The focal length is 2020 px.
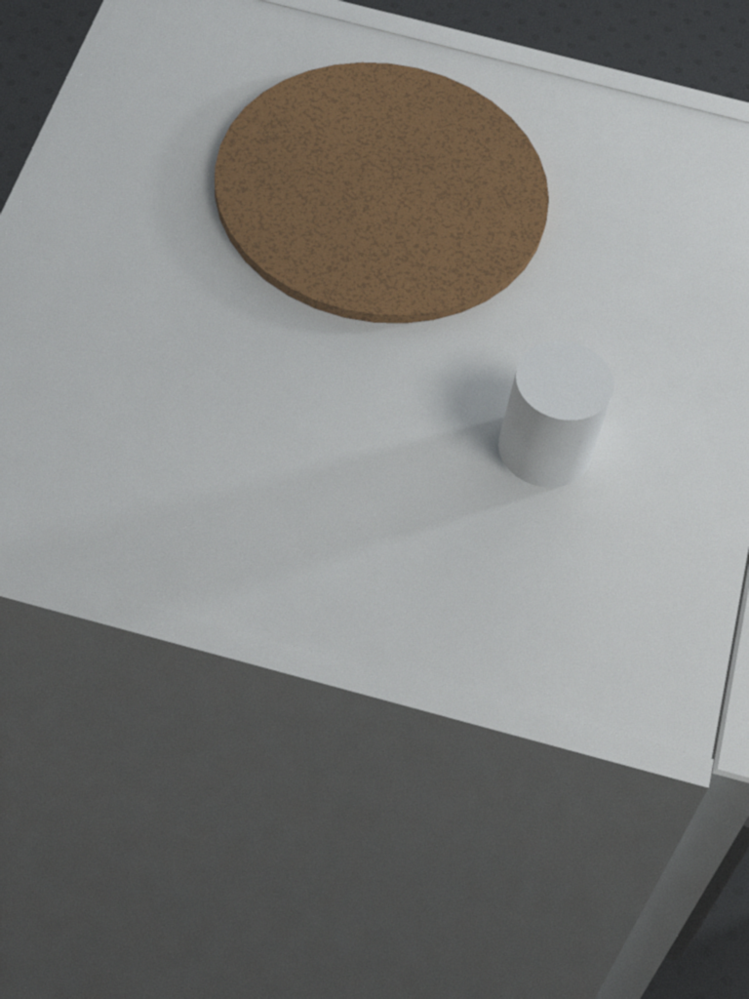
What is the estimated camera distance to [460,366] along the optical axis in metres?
0.58

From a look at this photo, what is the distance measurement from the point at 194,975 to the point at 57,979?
2.73 inches

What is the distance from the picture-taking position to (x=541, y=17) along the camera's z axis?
138.1 centimetres

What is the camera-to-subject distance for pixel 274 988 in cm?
71.2

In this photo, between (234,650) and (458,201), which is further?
(458,201)

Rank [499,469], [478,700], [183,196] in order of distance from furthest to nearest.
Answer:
[183,196] → [499,469] → [478,700]

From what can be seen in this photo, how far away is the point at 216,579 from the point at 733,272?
192 millimetres

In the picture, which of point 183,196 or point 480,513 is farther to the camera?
point 183,196

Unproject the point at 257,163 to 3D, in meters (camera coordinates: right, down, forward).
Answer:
(-0.035, -0.102, 0.614)

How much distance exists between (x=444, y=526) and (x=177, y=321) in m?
0.10

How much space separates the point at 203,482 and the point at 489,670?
0.10 meters

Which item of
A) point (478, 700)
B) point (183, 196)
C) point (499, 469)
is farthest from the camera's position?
point (183, 196)

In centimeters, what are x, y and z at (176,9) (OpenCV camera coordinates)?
(-6.4, -15.8, 65.3)

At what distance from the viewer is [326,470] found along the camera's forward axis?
55.9 cm

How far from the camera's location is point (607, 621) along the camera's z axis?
541mm

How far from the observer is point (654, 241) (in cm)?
61.7

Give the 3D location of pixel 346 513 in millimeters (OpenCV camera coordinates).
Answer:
(-8, 4, 552)

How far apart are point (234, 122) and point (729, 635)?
0.22m

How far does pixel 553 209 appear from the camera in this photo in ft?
2.04

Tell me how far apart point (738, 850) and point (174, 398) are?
0.29 meters

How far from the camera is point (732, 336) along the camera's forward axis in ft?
1.97

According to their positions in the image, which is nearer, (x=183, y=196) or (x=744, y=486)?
(x=744, y=486)

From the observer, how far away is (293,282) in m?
0.59
